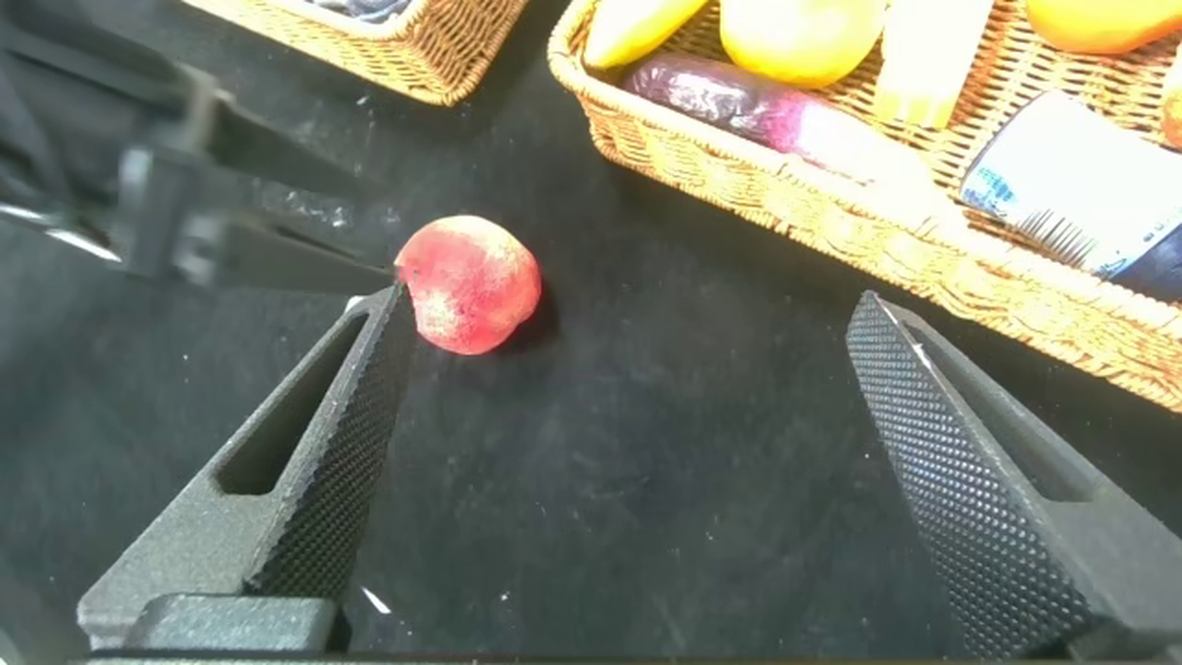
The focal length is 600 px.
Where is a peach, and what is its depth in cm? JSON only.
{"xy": [468, 283], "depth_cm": 27.6}
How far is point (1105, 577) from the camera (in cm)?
6.3
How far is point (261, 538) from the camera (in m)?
0.073
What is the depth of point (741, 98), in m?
0.269
